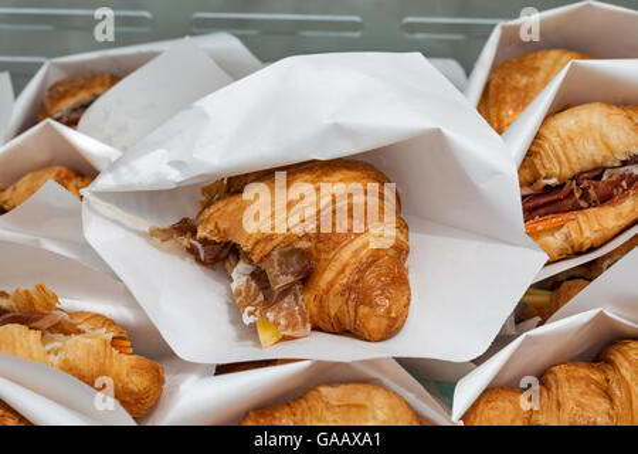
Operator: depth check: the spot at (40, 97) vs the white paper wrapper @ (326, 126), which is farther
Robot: spot at (40, 97)
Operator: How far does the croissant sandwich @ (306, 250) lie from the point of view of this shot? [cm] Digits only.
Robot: 50.9
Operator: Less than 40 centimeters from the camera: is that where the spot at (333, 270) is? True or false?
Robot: false
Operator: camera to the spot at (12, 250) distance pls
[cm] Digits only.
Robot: 53.2
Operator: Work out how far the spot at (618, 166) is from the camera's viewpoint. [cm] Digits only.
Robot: 55.3
